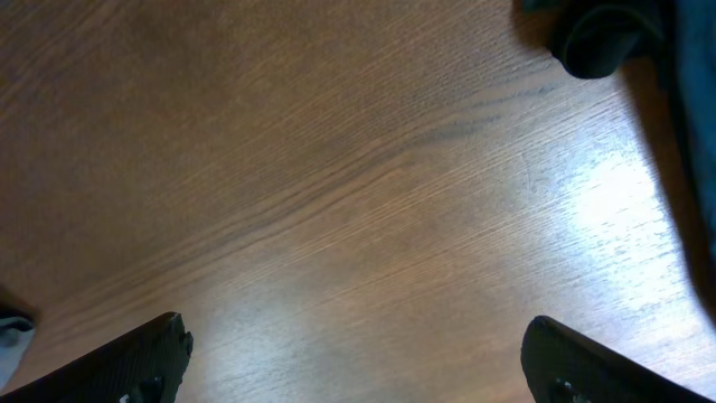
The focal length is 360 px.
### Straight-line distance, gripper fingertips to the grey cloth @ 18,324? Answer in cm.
about 39.8 centimeters

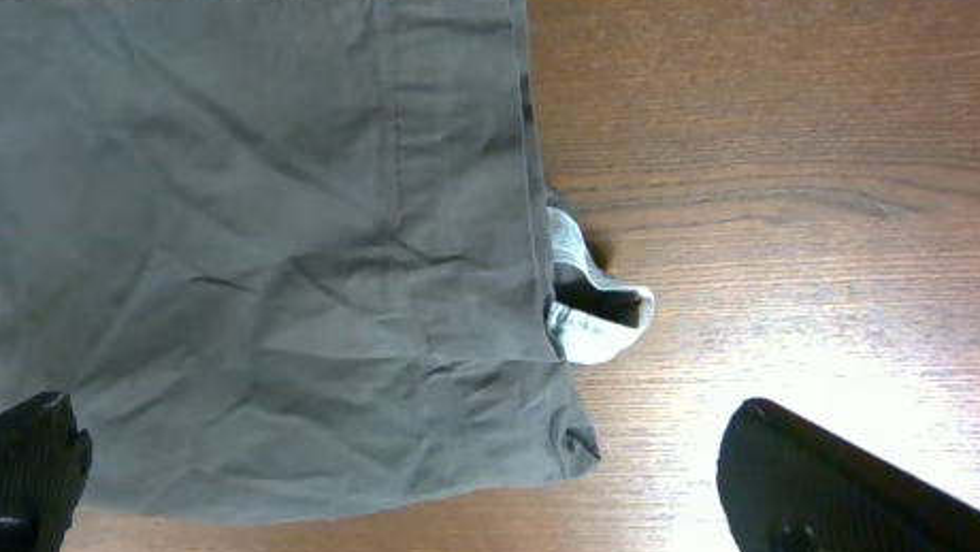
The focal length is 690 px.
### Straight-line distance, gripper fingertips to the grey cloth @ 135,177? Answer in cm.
about 27.4 centimeters

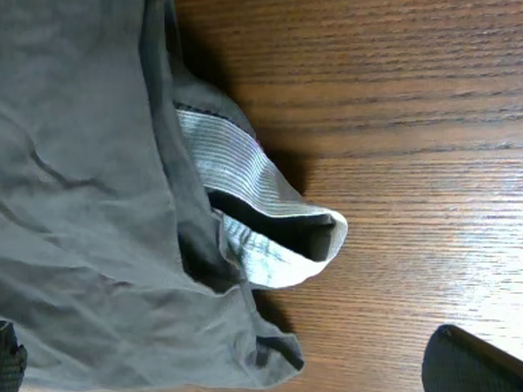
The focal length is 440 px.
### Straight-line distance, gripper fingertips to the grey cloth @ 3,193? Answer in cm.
about 16.4 centimeters

